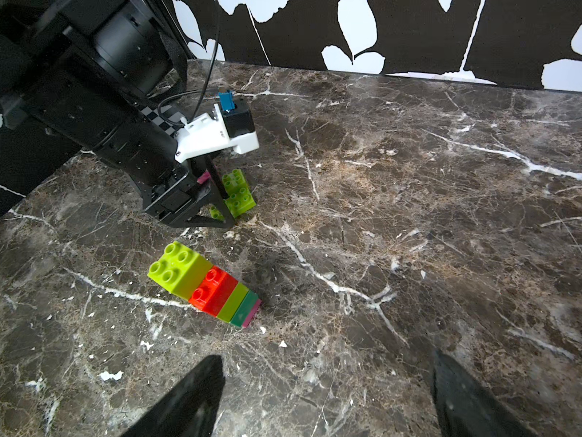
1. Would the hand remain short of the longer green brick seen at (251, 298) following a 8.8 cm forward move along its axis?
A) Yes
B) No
A
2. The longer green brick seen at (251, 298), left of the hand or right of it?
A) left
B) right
A
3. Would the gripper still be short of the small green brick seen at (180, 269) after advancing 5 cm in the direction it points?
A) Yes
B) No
A
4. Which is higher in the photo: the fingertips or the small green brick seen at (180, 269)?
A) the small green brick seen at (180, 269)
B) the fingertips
A
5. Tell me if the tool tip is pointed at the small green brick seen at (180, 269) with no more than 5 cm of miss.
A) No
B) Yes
A
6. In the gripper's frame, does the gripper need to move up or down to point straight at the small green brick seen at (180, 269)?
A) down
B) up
A
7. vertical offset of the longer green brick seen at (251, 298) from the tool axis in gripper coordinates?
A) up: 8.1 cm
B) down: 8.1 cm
B
